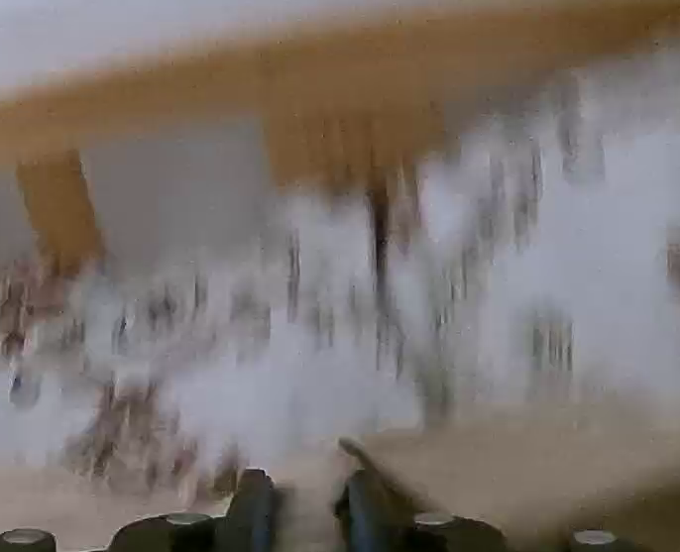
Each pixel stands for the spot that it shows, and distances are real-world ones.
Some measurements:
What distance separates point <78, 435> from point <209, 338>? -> Approx. 9.5 cm.
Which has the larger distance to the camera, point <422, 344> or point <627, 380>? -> Point <422, 344>.
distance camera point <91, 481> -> Approx. 33.6 cm.
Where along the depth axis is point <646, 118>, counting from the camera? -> Approx. 35.1 cm.
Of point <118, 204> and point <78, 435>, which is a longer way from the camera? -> Point <118, 204>.
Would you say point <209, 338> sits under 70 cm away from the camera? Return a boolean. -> True
